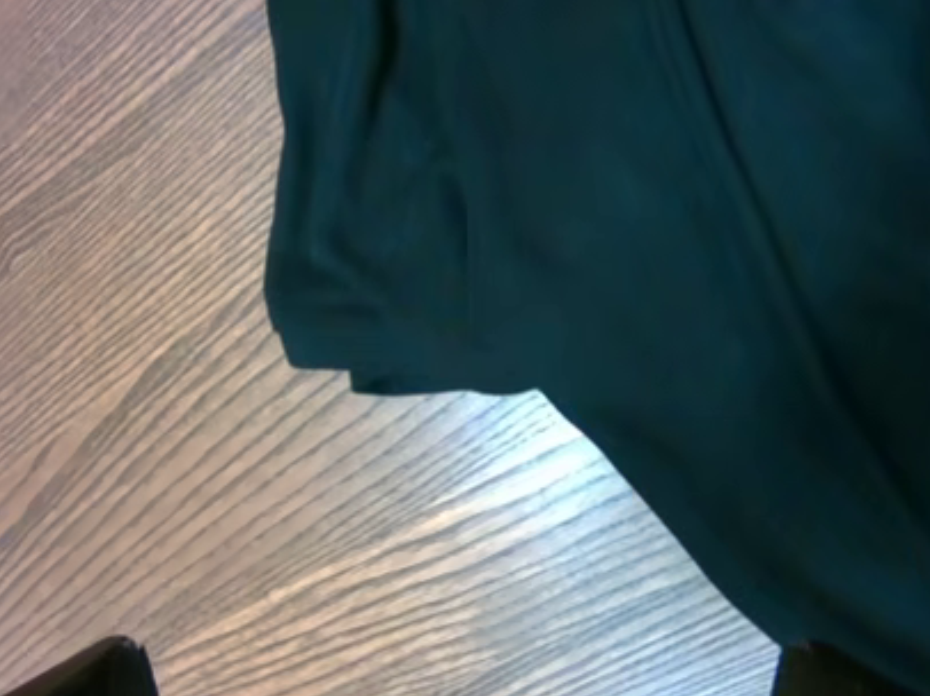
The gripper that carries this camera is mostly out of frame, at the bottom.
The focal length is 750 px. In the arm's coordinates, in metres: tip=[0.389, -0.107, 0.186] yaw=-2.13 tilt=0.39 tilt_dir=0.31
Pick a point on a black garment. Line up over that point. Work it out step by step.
Black garment: at (795, 225)
Where the gripper would land: (613, 419)
Error right in the picture ≈ 0.055 m
Error up in the picture ≈ 0.066 m
Picture right, in the arm's axes = (cos(yaw), sin(yaw)) = (cos(-2.13), sin(-2.13)) = (-0.531, -0.848)
Picture up, in the arm's axes = (-sin(yaw), cos(yaw)) = (0.848, -0.531)
Move = error right · picture right + error up · picture up = 0.055 · (-0.531, -0.848) + 0.066 · (0.848, -0.531) = (0.027, -0.082) m
Target = tip + move = (0.389, -0.107) + (0.027, -0.082) = (0.416, -0.189) m
Distance to move = √(0.027² + (-0.082)²) = 0.086 m
Lined up before the move (within 0.02 m)? 0.086 ≥ 0.02, so no
